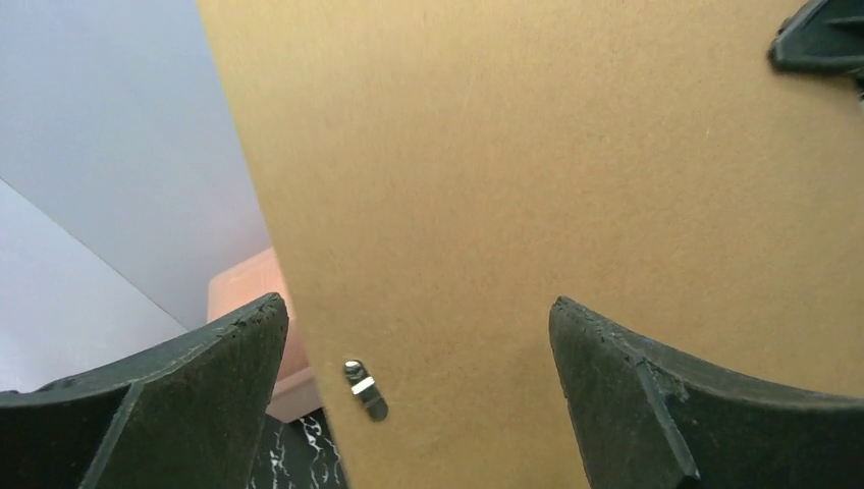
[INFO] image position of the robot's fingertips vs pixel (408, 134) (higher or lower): lower
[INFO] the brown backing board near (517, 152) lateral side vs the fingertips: right
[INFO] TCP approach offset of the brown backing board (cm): 5.8
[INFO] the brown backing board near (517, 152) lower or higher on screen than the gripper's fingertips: higher
